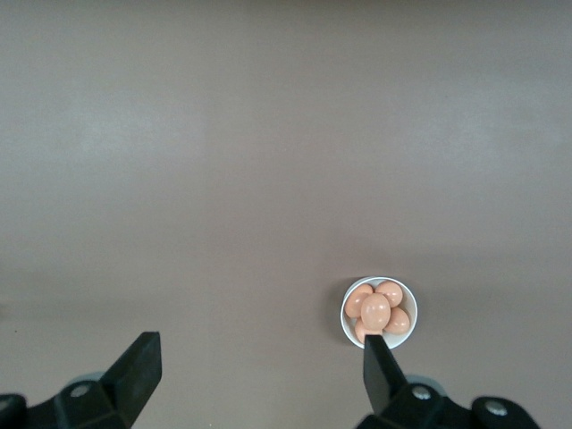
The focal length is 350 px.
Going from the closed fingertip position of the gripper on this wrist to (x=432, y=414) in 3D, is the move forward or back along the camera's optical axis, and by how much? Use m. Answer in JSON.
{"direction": "back", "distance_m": 0.069}

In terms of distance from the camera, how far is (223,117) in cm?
53.8

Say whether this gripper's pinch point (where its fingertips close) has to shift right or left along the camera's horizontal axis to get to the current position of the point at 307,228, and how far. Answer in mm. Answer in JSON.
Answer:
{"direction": "right", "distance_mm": 43}

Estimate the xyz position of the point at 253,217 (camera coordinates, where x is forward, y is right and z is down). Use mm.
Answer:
(557, -56, 3)

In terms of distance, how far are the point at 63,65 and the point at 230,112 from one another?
10.35 inches

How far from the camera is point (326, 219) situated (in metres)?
0.560

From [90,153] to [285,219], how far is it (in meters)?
0.324

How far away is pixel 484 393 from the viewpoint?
59.8cm

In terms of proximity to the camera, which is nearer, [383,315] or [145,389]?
[145,389]

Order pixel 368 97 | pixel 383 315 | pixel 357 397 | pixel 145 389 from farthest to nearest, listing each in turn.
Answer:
pixel 357 397, pixel 368 97, pixel 383 315, pixel 145 389

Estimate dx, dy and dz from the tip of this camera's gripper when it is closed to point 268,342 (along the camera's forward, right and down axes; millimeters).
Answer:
(417, -22, 154)

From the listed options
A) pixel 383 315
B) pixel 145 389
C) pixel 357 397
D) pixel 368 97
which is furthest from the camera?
pixel 357 397

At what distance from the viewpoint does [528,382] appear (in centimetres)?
59.7

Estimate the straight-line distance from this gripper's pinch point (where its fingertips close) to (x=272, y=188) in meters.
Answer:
0.402

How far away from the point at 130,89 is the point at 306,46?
27.9 cm

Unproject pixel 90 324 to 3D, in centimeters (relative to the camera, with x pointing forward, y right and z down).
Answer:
(57.1, -32.9, 18.2)

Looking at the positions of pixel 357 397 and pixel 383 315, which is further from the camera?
pixel 357 397

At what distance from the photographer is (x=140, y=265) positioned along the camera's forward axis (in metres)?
0.562

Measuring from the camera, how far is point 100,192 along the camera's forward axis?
0.548 metres

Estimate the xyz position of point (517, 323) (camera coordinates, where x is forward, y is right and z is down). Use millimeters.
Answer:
(586, 393, 185)

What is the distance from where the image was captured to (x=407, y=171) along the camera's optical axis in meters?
0.553

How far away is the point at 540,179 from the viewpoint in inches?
22.00

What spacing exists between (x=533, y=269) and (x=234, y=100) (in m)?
0.565

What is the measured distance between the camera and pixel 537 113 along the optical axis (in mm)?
547

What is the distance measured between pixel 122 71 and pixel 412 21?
1.484ft

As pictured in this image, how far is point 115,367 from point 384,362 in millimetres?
94

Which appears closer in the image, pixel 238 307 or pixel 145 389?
pixel 145 389
